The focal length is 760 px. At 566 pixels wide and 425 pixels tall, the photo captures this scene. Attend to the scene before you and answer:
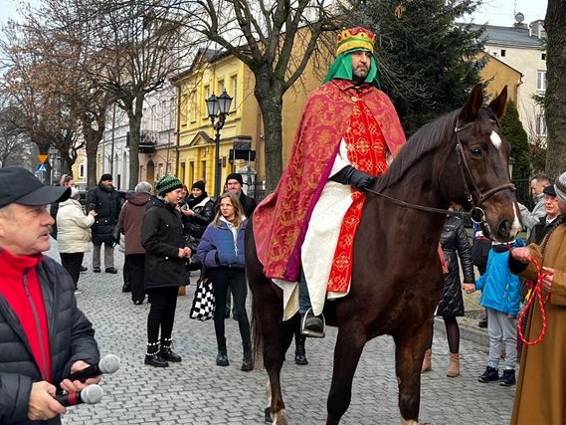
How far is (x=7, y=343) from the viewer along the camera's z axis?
103 inches

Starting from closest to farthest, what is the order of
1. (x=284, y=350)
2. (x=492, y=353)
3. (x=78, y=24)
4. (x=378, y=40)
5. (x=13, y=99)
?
1. (x=284, y=350)
2. (x=492, y=353)
3. (x=78, y=24)
4. (x=378, y=40)
5. (x=13, y=99)

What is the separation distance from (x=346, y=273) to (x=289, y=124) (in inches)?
1265

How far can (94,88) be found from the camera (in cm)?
3325

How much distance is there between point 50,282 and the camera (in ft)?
9.33

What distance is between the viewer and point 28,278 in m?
2.75

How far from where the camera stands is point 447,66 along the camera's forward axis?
2396 cm

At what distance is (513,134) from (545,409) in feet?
80.1

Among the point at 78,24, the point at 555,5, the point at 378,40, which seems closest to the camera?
the point at 555,5

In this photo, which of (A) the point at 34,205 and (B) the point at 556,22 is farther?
(B) the point at 556,22

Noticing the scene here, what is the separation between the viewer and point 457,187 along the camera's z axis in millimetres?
4584

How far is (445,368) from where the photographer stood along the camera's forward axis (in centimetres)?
862

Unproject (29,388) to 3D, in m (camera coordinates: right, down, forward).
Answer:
(-0.76, 0.53, 2.47)

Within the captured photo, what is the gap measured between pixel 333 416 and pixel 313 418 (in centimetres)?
176

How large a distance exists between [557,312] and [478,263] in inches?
150

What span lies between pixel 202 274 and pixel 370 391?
2.82 meters

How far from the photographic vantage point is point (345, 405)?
5.05 m

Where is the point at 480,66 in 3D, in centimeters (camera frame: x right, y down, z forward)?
(659, -488, 2476)

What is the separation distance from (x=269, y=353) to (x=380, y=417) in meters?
1.15

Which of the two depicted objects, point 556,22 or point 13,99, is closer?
point 556,22

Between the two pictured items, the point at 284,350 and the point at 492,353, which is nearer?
the point at 284,350

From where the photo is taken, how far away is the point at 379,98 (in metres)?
5.72

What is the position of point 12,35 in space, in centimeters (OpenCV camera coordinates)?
(-1239, -823, 3692)
